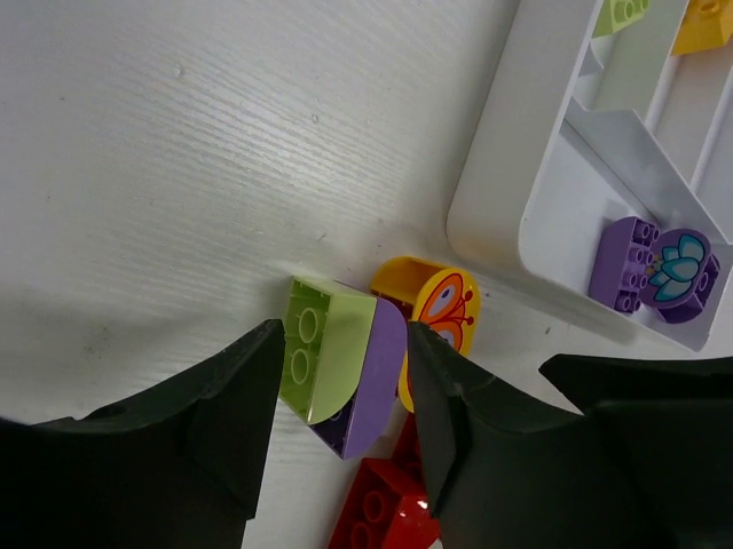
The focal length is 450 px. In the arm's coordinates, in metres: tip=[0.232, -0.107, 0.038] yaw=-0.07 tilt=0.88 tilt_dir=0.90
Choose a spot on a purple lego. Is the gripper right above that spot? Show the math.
Purple lego: pixel (624, 256)
Where the gripper would land: (341, 325)
Offset right in the image ≈ 0.216 m
Offset up in the image ≈ 0.003 m
Image right, in the arm's axes = (cos(yaw), sin(yaw)) = (cos(-0.07), sin(-0.07)) = (0.998, -0.070)
Image up, in the arm's axes = (-sin(yaw), cos(yaw)) = (0.070, 0.998)
Move = offset right * image right + offset up * image up = 0.216 * (0.998, -0.070) + 0.003 * (0.070, 0.998) = (0.216, -0.012) m
New position = tip + move = (0.232, -0.107) + (0.216, -0.012) = (0.448, -0.119) m
Distance to move = sqrt(0.216^2 + (-0.012)^2) = 0.216 m
Lined up (within 0.02 m)? 0.216 >= 0.02, so no
